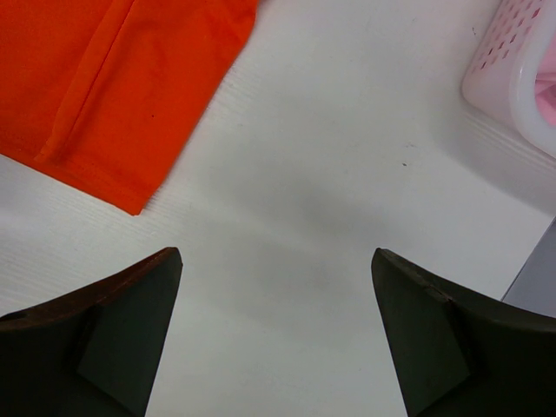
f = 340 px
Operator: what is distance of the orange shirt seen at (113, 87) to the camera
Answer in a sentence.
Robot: In this image, the depth of the orange shirt seen at (113, 87) is roughly 24 cm.
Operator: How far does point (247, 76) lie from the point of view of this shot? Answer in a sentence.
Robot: Seen from the camera, point (247, 76) lies at a depth of 25 cm.
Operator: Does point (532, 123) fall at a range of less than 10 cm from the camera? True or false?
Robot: False
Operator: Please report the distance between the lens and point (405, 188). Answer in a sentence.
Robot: Point (405, 188) has a depth from the camera of 30 cm.
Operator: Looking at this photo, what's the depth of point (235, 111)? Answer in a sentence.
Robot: From the look of it, point (235, 111) is 26 cm from the camera.
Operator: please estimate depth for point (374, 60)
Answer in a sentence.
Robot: Point (374, 60) appears at a camera distance of 27 cm.
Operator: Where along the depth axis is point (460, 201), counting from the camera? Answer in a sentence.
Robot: The z-distance from the camera to point (460, 201) is 31 cm.
